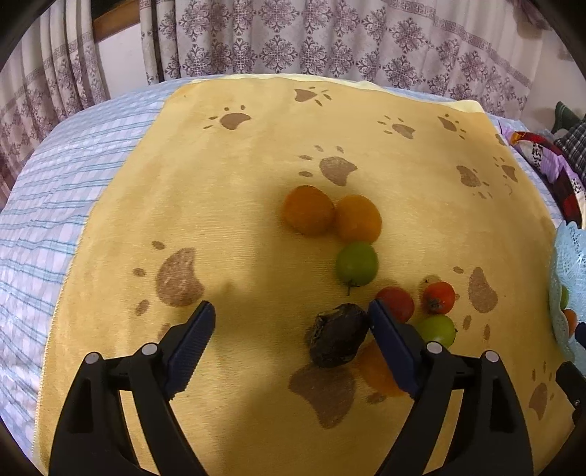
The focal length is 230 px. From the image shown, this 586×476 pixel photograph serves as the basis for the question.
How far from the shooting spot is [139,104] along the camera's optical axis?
0.302 meters

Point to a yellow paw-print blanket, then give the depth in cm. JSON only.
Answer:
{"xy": [238, 205], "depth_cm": 17.7}

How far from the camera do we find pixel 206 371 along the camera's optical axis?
0.111m

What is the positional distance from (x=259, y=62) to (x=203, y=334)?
0.753 m

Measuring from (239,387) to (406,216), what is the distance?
188 mm

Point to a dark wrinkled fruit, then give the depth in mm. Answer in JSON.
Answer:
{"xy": [338, 335], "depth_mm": 106}

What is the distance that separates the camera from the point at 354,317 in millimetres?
108

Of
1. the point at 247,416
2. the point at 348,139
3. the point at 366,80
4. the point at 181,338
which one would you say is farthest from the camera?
the point at 366,80

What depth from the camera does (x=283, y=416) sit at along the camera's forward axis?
0.336ft

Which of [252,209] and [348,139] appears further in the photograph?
[348,139]

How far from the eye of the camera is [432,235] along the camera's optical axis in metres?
0.174

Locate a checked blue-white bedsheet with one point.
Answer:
[54,219]

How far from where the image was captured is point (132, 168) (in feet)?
0.673

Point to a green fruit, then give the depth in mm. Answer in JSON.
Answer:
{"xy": [357, 263], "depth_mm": 136}

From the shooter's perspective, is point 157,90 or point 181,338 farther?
point 157,90

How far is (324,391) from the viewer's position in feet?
0.367

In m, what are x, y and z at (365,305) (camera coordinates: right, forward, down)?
(0.050, 0.142, 0.043)

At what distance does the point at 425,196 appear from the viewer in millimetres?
199

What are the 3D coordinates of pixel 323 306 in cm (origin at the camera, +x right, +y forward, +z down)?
(2.1, 14.0, 4.1)

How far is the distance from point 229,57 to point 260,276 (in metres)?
0.753

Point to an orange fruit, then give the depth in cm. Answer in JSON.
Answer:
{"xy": [377, 370], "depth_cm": 10.2}

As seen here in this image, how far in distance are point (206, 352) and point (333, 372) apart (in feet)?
0.253
